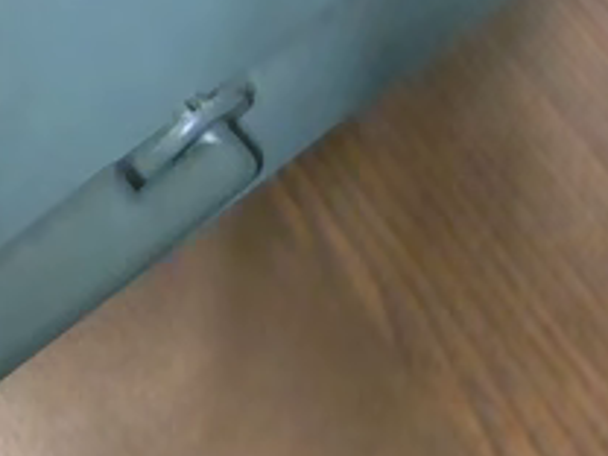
Prompt: Tell me the distance from the viewpoint to pixel (451, 115). In millimetres, please. Leave out the unit.
Response: 485

Prompt: camera to pixel (343, 206) distance pls
In millimetres, please. Leave out the unit.
Response: 458

Prompt: Give me the depth of pixel (197, 325). In millimetres, please. Leave out the unit.
Response: 425

Prompt: Estimate how far from the lens pixel (229, 413) is. In millimetres, please. Leave out the unit.
Response: 421

Prompt: Please tell me the depth of pixel (425, 287) as seen from the camera. In millimetres, please. Leave out the unit.
Response: 461

Prompt: how far between pixel (451, 115) and pixel (425, 287)
In millimetres, please. Leave out the unit.
Response: 86

Prompt: Compute the depth of pixel (323, 249) in camera coordinates. In millimetres, please. Leave out the unit.
Response: 450

